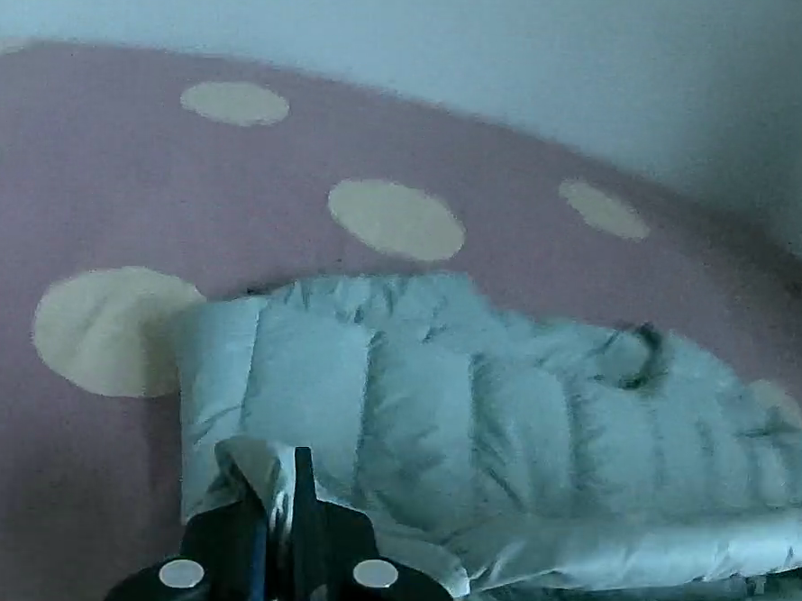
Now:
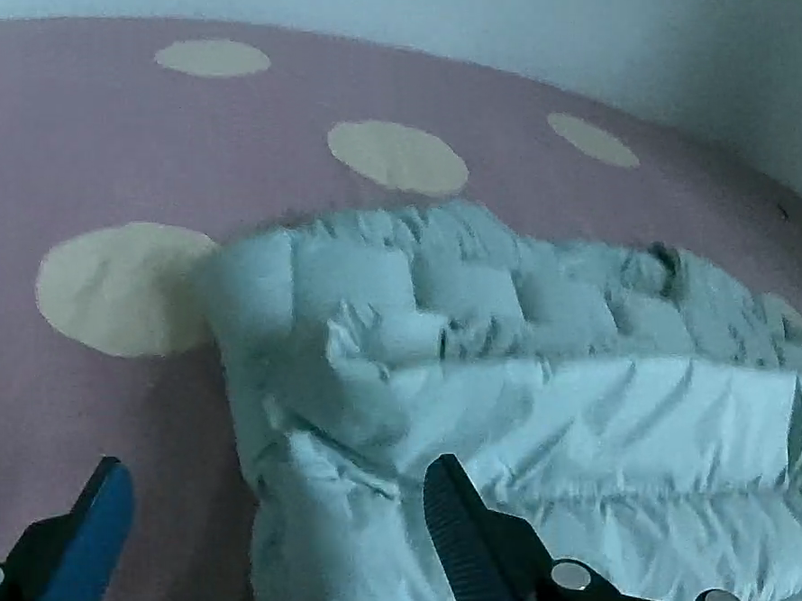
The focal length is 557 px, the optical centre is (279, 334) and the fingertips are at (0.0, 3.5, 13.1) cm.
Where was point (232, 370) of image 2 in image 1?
[186, 427]
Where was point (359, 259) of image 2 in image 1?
[322, 330]
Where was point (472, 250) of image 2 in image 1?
[441, 327]
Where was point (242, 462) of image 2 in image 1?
[182, 515]
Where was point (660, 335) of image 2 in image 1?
[614, 432]
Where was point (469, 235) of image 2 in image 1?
[444, 310]
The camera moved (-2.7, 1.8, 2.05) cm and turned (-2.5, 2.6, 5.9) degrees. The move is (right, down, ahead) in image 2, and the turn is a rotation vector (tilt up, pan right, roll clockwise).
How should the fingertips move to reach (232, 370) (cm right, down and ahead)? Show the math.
In image 1: (186, 427)
Lens distortion: small
With the camera's turn undone = (186, 427) rotated by (2.5, -2.6, -5.9) degrees = (169, 413)
Parallax in x = 169 − 232 = -63 px
Pixels from centre = 169 − 279 = -110 px
Depth = (focal length × move right − pixels from centre × move ahead) ÷ parallax = (557 × (-2.7) − (-110) × 2.05) ÷ (-63) = (-1503.9 − (-225.5)) ÷ (-63) = -1278.4 ÷ (-63) = 20.3 cm
Right of the camera = (x − centre x) × depth ÷ focal length = (232 − 279) × 20.3 ÷ 557 = -1.7 cm
Down from the camera = (y − centre y) × depth ÷ focal length = (370 − 334) × 20.3 ÷ 557 = 1.3 cm
From the fingertips = (right, down, depth) − fingertips = (-1.7, 1.3, 20.3) − (0.0, 3.5, 13.1) = (-1.7, -2.2, 7.2) cm
Between the fingers? no
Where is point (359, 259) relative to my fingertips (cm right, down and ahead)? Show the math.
In image 1: (322, 330)
Lens distortion: small
With the camera's turn undone = (322, 330) rotated by (2.5, -2.6, -5.9) degrees = (295, 303)
Parallax in x = 295 − 359 = -64 px
Pixels from centre = 295 − 279 = 16 px
Depth = (focal length × move right − pixels from centre × move ahead) ÷ parallax = (557 × (-2.7) − 16 × 2.05) ÷ (-64) = (-1503.9 − 32.8) ÷ (-64) = -1536.7 ÷ (-64) = 24.0 cm
Right of the camera = (x − centre x) × depth ÷ focal length = (359 − 279) × 24.0 ÷ 557 = 3.4 cm
Down from the camera = (y − centre y) × depth ÷ focal length = (259 − 334) × 24.0 ÷ 557 = -3.2 cm
From the fingertips = (right, down, depth) − fingertips = (3.4, -3.2, 24.0) − (0.0, 3.5, 13.1) = (3.4, -6.7, 10.9) cm
Between the fingers? no
